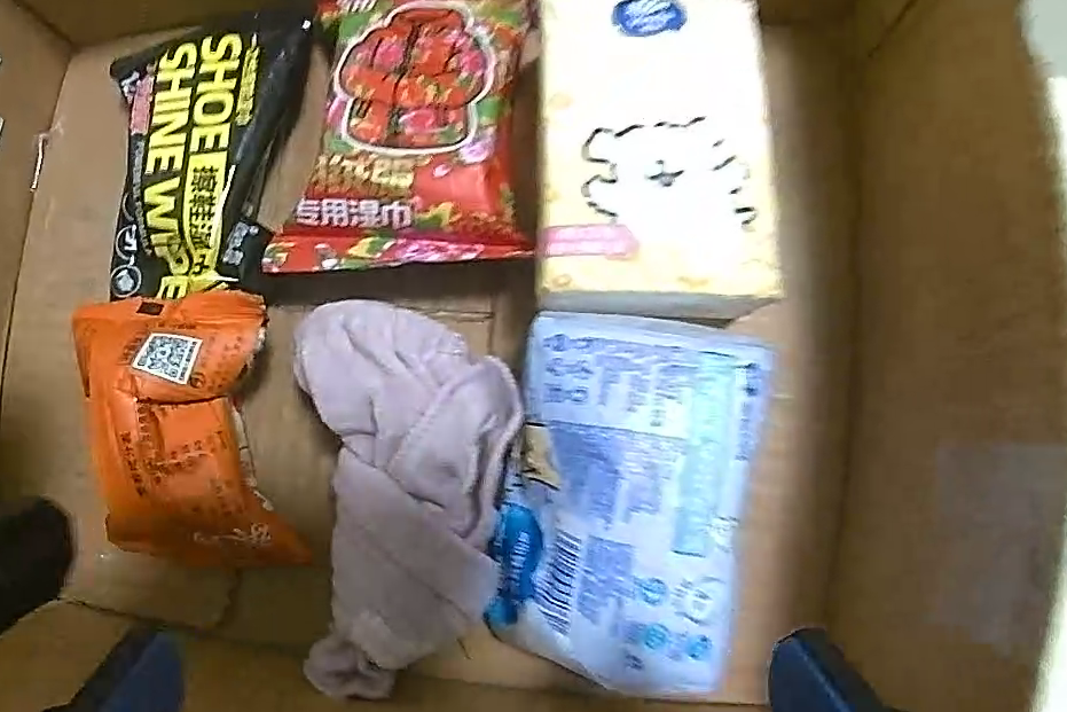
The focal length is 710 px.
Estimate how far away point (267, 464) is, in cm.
23.9
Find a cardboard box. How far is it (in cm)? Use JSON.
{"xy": [939, 295], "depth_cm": 15.3}
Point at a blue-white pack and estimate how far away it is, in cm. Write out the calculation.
Position in the image: (629, 501)
Edge pixels: (609, 691), (658, 323)
Apparent span = sqrt((658 - 609)^2 + (691 - 323)^2) = 371 px
Real span ≈ 9.9 cm
Depth = focal length * real span / apparent span = 710 * 9.9 / 371 = 18.9 cm
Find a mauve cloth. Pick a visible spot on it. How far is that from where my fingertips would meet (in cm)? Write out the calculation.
Where the fingertips would meet: at (481, 625), depth ≈ 12.9 cm
Mauve cloth: at (412, 467), depth ≈ 18.8 cm
Forward = object depth - fingertip depth = 18.8 - 12.9 = 5.9 cm
Right of the fingertips ≈ -1.8 cm
Down from the fingertips ≈ -2.7 cm
Total distance = sqrt(forward^2 + right^2 + down^2) = sqrt(5.9^2 + (-1.8)^2 + (-2.7)^2) = 6.7 cm
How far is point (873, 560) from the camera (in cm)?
18.5
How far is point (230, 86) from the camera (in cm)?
20.2
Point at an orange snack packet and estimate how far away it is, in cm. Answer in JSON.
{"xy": [182, 432], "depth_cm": 19.2}
